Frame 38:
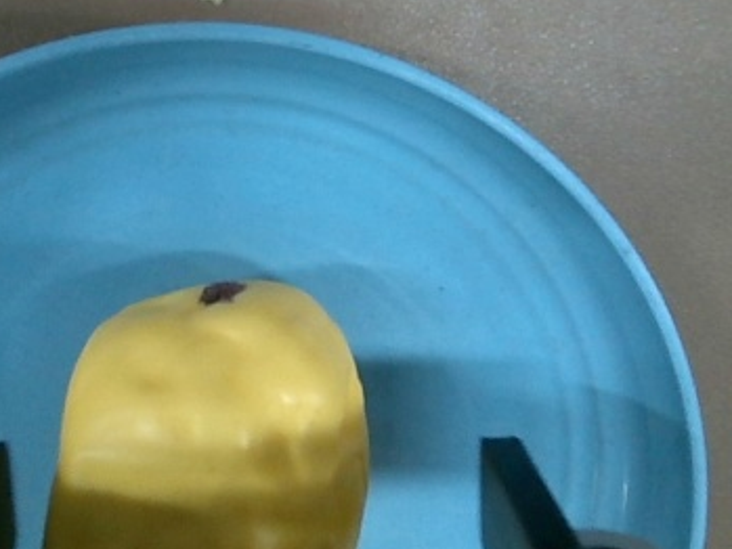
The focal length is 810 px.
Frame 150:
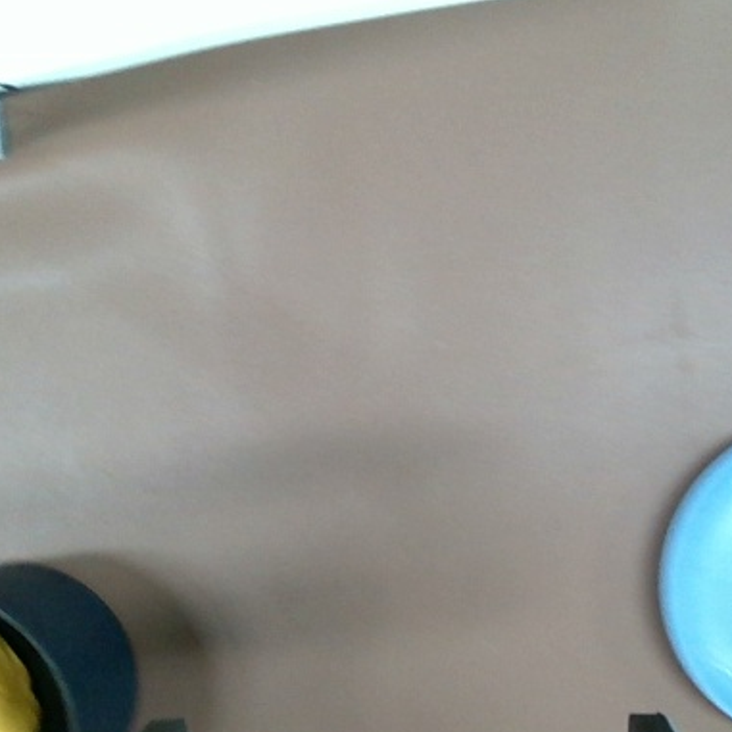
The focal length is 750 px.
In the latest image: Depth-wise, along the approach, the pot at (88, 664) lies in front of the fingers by 256 mm.
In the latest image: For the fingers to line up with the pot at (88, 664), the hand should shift 200 mm to the left.
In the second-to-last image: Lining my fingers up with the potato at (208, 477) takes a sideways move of 4 mm to the left.
